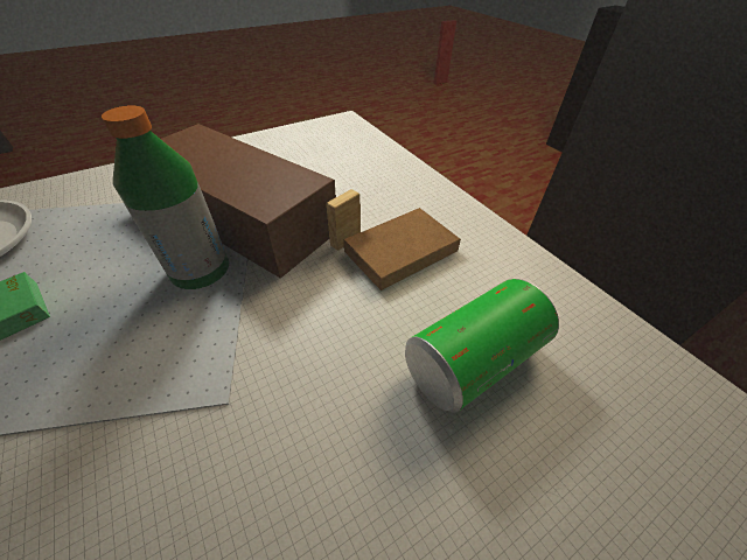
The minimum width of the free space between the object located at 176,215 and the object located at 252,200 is 1.0 cm.
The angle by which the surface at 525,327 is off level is 37 degrees.
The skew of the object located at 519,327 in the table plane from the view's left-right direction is 34 degrees.
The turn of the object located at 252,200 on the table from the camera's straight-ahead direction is 56 degrees.
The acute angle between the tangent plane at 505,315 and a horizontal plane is 8 degrees.
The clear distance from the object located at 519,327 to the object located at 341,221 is 16.6 cm.
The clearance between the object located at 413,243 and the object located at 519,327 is 8.5 cm.
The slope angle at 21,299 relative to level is 0 degrees.
